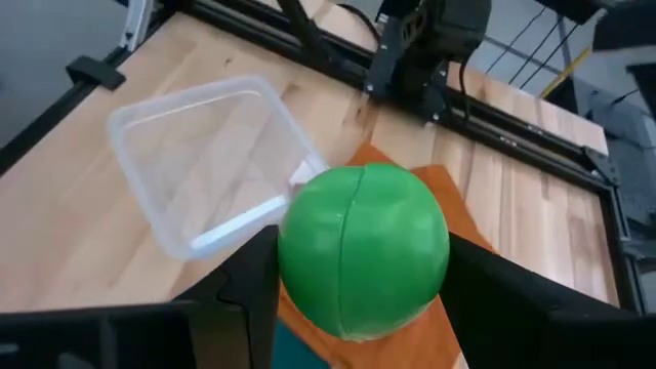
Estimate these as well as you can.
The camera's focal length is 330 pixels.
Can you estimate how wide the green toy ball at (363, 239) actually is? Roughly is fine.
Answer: 5 cm.
